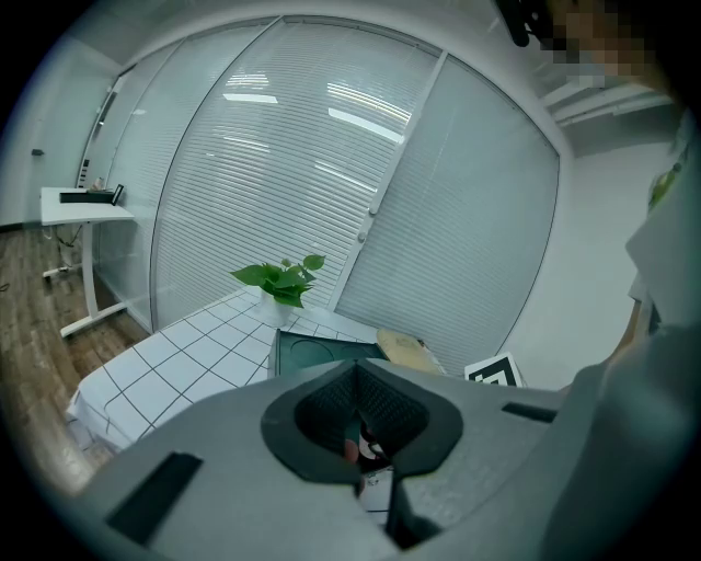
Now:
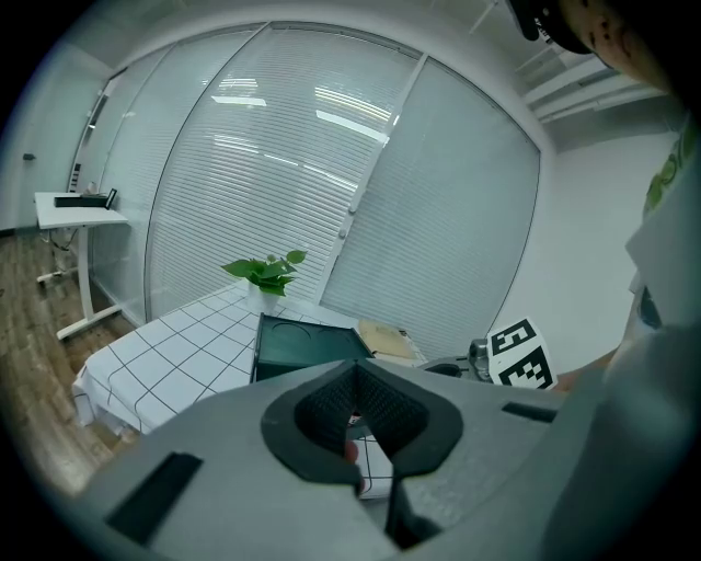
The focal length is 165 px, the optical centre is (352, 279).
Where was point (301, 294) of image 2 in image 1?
[316, 300]
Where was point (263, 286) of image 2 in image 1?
[278, 295]
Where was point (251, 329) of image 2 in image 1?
[264, 343]
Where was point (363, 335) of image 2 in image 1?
[384, 349]
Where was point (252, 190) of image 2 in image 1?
[264, 187]
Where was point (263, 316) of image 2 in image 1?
[279, 332]
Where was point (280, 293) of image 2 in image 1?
[297, 304]
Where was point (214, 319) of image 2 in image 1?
[222, 331]
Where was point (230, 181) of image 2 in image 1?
[241, 177]
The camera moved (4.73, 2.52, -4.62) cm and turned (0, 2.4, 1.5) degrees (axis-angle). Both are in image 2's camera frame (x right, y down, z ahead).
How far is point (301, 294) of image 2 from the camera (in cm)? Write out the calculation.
In image 1: (316, 300)
Lens distortion: small
Without the rotation = (316, 300) rotated by (0, -2.4, -1.5) degrees = (309, 301)
Disparity in x = 309 - 301 = 8 px, too small to triangulate
Estimated depth: about 72.4 cm
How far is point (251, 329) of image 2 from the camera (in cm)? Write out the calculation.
In image 1: (264, 343)
Lens distortion: too large to triangulate
Estimated depth: about 38.3 cm
